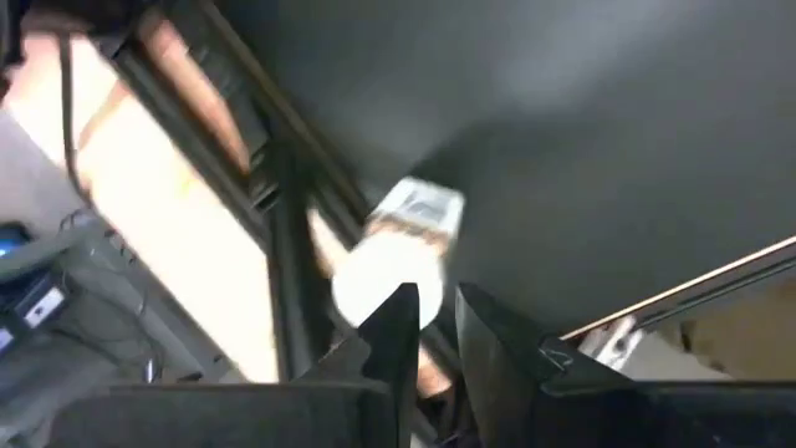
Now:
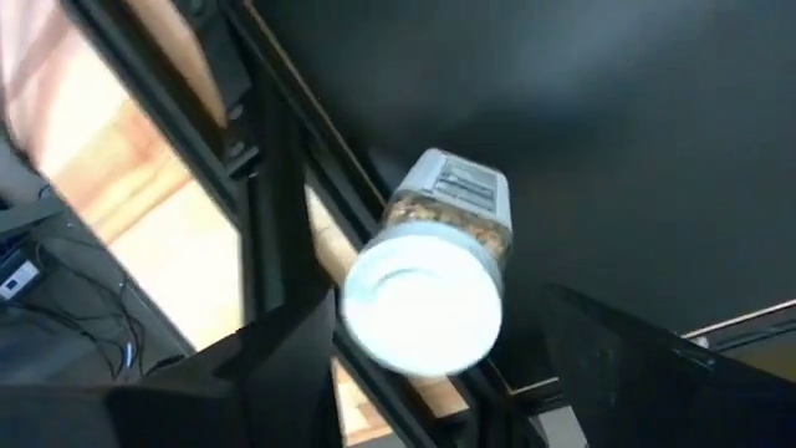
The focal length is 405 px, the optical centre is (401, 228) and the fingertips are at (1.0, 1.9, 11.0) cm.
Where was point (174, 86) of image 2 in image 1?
[206, 136]
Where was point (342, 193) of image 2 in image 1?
[335, 210]
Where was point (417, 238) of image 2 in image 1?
[384, 245]
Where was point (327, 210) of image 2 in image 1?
[323, 226]
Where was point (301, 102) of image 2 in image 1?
[305, 144]
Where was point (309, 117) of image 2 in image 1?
[312, 156]
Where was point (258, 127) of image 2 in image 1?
[274, 170]
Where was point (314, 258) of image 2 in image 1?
[312, 261]
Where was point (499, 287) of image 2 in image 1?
[443, 277]
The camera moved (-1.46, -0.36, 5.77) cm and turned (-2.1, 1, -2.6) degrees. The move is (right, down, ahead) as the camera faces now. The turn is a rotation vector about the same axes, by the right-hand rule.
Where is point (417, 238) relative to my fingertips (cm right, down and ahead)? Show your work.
Match in image 1: (384, 245)
Lens distortion: small
With the camera's turn undone = (384, 245) rotated by (2.1, -1, 2.6) degrees = (377, 229)
Disparity in x = 377 − 417 = -40 px
Pixels from centre = 377 − 401 = -24 px
Depth = (focal length × move right − pixels from centre × move ahead) ÷ disparity = (405 × (-1.46) − (-24) × 5.77) ÷ (-40) = (-591.3 − (-138.48)) ÷ (-40) = -452.82 ÷ (-40) = 11.3 cm
Right of the camera = (x − centre x) × depth ÷ focal length = (417 − 401) × 11.3 ÷ 405 = 0.4 cm
Down from the camera = (y − centre y) × depth ÷ focal length = (238 − 228) × 11.3 ÷ 405 = 0.3 cm
Offset = (right, down, depth) − fingertips = (0.4, 0.3, 11.3) − (1.0, 1.9, 11.0) = (-0.6, -1.6, 0.3) cm
Would the fingertips close on that exact spot? maybe
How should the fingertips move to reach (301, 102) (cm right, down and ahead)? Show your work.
Match in image 1: (305, 144)
Lens distortion: small
With the camera's turn undone = (305, 144) rotated by (2.1, -1, 2.6) degrees = (301, 124)
Disparity in y = 124 − 102 = 22 px
Pixels from centre = 124 − 228 = -104 px
Depth = (focal length × move down − pixels from centre × move ahead) ÷ disparity = (405 × (-0.36) − (-104) × 5.77) ÷ 22 = (-145.8 − (-600.08)) ÷ 22 = 454.28 ÷ 22 = 20.6 cm
Right of the camera = (x − centre x) × depth ÷ focal length = (301 − 401) × 20.6 ÷ 405 = -5.1 cm
Down from the camera = (y − centre y) × depth ÷ focal length = (102 − 228) × 20.6 ÷ 405 = -6.4 cm
Offset = (right, down, depth) − fingertips = (-5.1, -6.4, 20.6) − (1.0, 1.9, 11.0) = (-6.1, -8.3, 9.6) cm
Would the fingertips close on that exact spot? no
